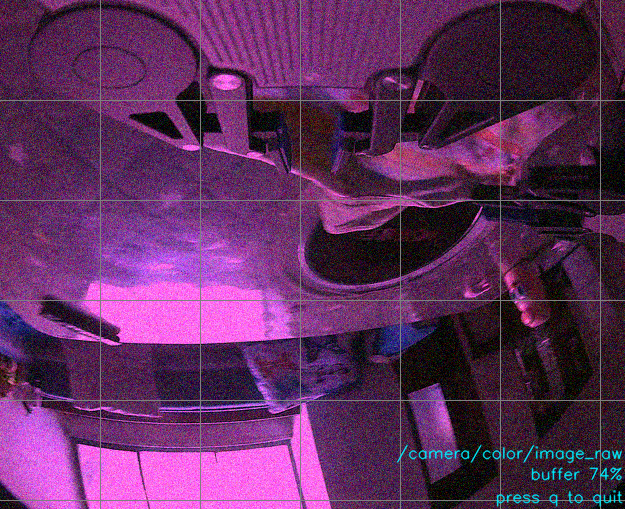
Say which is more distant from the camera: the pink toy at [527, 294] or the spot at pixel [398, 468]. the spot at pixel [398, 468]
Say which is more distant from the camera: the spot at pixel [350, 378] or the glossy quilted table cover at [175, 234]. the spot at pixel [350, 378]
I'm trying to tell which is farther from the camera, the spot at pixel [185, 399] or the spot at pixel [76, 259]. the spot at pixel [185, 399]
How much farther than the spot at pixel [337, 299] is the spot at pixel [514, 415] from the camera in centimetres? 161 cm
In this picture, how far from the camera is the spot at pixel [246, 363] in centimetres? 169 cm
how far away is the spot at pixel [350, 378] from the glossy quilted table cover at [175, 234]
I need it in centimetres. 177 cm
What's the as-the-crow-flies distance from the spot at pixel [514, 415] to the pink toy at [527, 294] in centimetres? 289 cm
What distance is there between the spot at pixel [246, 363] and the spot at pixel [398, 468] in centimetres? 143 cm
